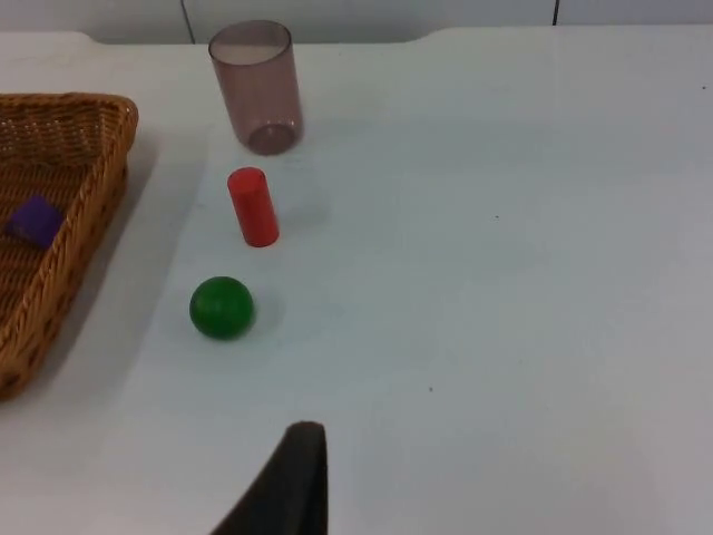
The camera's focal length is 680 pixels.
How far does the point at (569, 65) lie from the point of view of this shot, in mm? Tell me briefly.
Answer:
The camera is separated from the point at (569, 65) by 681 millimetres.
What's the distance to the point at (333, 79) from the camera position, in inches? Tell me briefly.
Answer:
In this image, the depth of the point at (333, 79) is roughly 27.5 inches.
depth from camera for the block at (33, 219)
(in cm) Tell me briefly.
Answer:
The block at (33, 219) is at a depth of 54.3 centimetres.
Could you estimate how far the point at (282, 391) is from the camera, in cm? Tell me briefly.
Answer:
In this image, the depth of the point at (282, 391) is roughly 45.7 centimetres.
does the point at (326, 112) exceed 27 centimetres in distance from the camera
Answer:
yes
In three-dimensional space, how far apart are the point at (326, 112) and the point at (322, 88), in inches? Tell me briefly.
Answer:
The point at (326, 112) and the point at (322, 88) sit about 1.6 inches from each other.
